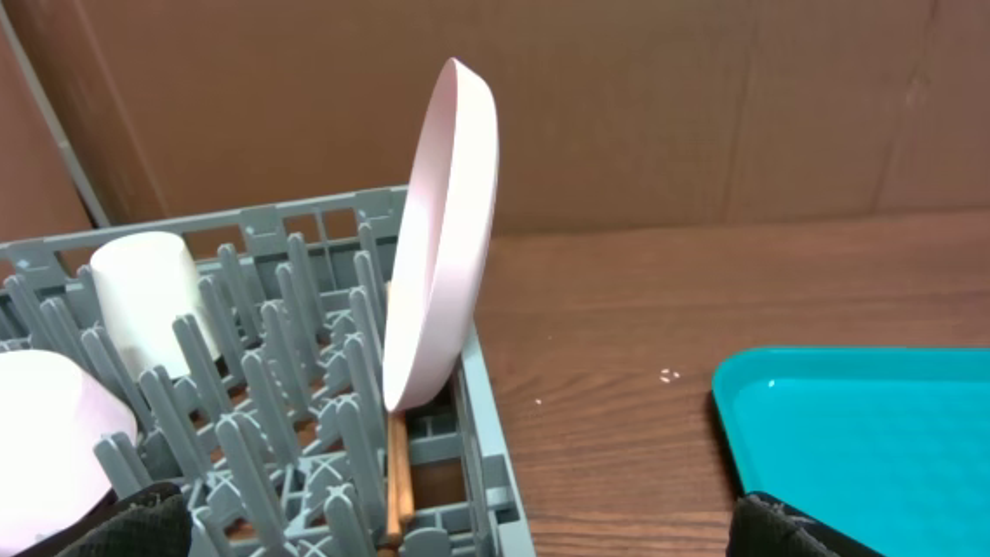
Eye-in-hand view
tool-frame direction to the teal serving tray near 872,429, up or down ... Down
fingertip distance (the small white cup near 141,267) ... 336 mm
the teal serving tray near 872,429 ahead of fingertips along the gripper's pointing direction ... 188 mm
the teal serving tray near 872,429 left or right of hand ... Right
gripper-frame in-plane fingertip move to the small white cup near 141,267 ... Left: 203 mm and down: 57 mm
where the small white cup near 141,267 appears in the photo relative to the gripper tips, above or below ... Above
